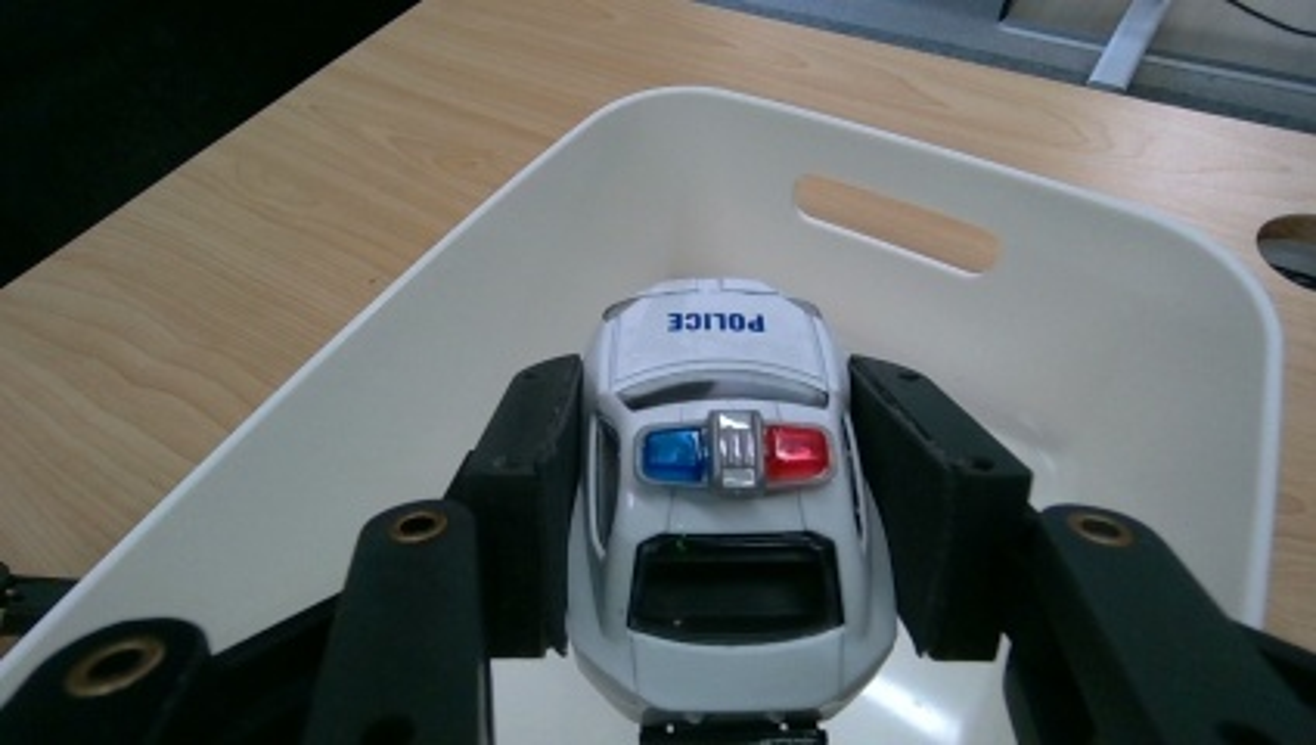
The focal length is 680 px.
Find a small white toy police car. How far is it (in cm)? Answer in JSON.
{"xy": [734, 600], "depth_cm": 7.6}
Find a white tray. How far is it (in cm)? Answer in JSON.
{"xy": [1103, 346], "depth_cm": 20.6}
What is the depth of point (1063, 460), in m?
0.233
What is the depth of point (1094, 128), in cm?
34.3
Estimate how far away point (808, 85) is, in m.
0.386
